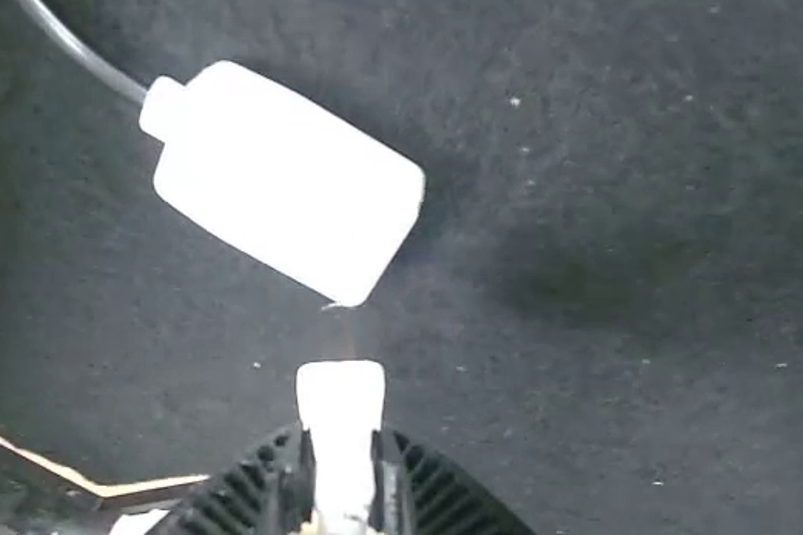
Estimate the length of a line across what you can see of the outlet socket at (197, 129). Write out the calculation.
True span ~ 8.1 cm
Opposite edges: (61, 47), (396, 249)
Apparent span = sqrt((396 - 61)**2 + (249 - 47)**2) = 391 px
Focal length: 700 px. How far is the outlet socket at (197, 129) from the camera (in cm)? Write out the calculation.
Depth = focal length * true span / apparent span = 700 * 8.1 / 391 = 14.5 cm
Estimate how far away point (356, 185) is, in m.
0.132
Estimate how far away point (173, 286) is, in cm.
17.9
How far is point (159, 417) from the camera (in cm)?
21.2
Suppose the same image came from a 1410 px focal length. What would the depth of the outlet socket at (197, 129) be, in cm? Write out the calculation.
Depth = focal length * true span / apparent span = 1410 * 8.1 / 391 = 29.2 cm
